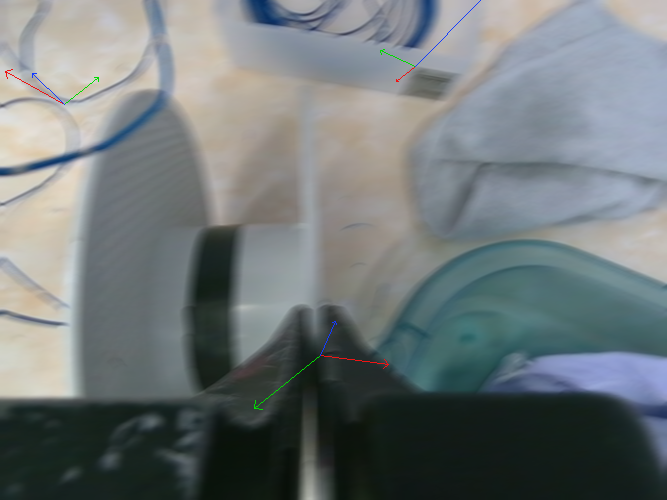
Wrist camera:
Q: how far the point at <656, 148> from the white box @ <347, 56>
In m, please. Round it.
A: Approximately 0.22m.
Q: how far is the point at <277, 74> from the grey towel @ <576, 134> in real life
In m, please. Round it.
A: They're about 0.21m apart.
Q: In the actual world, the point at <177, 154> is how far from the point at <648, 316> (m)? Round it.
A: Around 0.26m.
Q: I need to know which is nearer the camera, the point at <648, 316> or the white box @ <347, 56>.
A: That's the point at <648, 316>.
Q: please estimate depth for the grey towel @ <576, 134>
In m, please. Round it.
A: Close to 0.30m.
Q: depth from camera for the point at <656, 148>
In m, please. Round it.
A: 0.31m from the camera.
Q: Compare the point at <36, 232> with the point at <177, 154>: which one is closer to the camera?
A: That would be the point at <177, 154>.
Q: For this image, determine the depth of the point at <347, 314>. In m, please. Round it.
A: It's 0.32m away.
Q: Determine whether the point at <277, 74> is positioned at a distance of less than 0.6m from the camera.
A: Yes
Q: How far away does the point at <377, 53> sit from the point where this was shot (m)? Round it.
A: Its depth is about 0.29m.
